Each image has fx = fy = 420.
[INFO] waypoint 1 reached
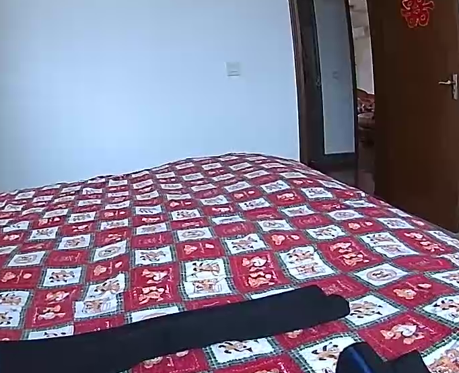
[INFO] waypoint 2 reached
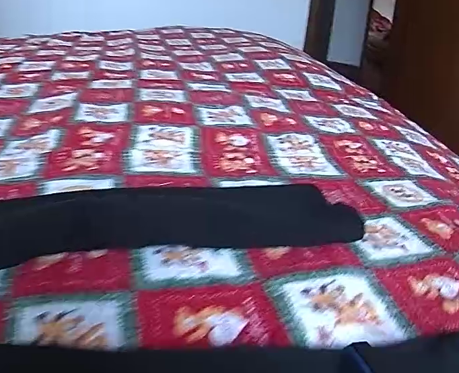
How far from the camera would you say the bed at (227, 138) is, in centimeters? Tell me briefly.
The depth of the bed at (227, 138) is 59 cm.
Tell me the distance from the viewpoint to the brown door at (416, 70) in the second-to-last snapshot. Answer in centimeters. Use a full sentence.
As far as I can tell, the brown door at (416, 70) in the second-to-last snapshot is 266 cm from the camera.
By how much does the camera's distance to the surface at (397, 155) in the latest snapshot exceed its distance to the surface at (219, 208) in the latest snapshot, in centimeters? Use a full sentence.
Compared with the surface at (219, 208) in the latest snapshot, the surface at (397, 155) in the latest snapshot is farther from the lens by 22 cm.
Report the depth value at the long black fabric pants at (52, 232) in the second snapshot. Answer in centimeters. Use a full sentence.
The photo places the long black fabric pants at (52, 232) in the second snapshot at a depth of 34 cm.
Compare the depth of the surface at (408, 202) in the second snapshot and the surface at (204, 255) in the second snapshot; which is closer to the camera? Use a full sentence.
Of the surface at (408, 202) in the second snapshot and the surface at (204, 255) in the second snapshot, the lower depth value goes to the surface at (204, 255) in the second snapshot.
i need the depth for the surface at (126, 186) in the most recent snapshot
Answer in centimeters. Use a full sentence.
The z-distance from the camera to the surface at (126, 186) in the most recent snapshot is 43 cm.
